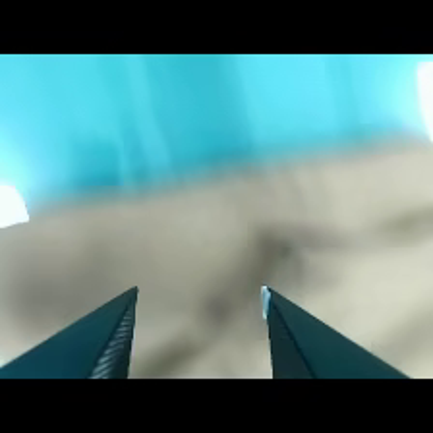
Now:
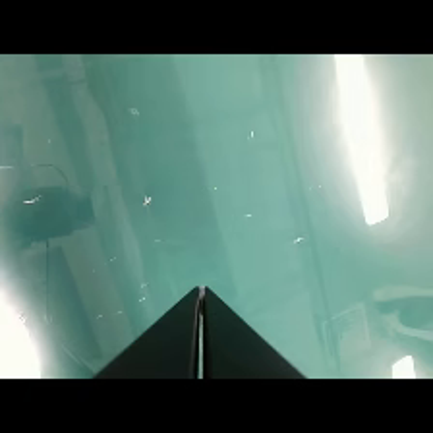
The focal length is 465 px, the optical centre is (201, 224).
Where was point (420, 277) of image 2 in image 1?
out of view
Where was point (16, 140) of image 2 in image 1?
out of view
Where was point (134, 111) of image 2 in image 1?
out of view
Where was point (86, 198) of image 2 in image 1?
out of view
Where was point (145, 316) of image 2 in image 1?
out of view
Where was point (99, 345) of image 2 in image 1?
out of view
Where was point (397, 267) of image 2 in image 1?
out of view
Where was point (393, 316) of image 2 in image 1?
out of view
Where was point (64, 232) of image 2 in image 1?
out of view
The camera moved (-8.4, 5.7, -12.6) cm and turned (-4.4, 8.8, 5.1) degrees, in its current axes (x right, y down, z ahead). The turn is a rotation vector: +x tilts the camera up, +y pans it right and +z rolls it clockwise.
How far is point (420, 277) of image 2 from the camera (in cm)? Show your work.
In image 1: out of view, so can't triangulate
Estimated depth ≈ 44.4 cm
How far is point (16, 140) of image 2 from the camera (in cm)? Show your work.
In image 1: out of view, so can't triangulate
Estimated depth ≈ 30.2 cm
